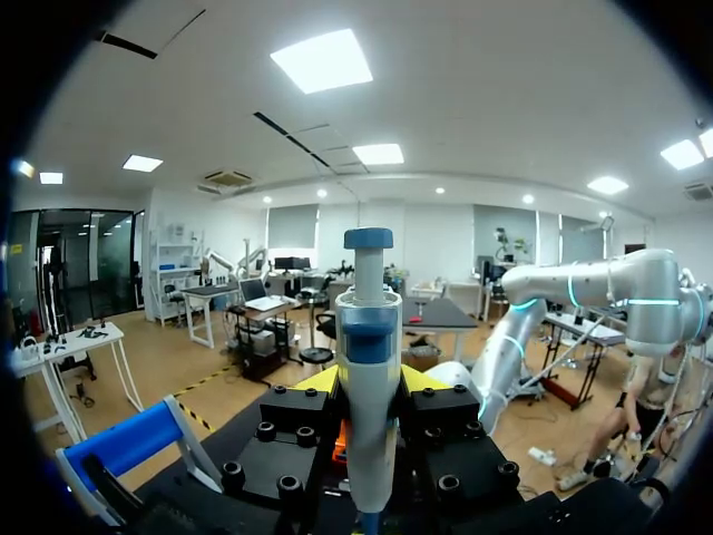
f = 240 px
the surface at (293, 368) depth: 2.375 m
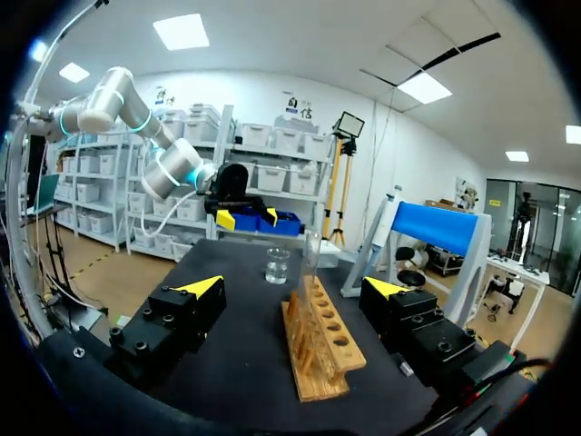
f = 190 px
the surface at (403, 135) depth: 2.665 m
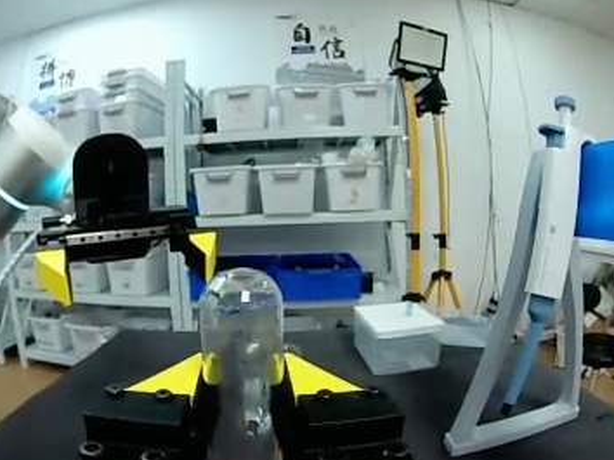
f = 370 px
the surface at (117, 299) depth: 1.732 m
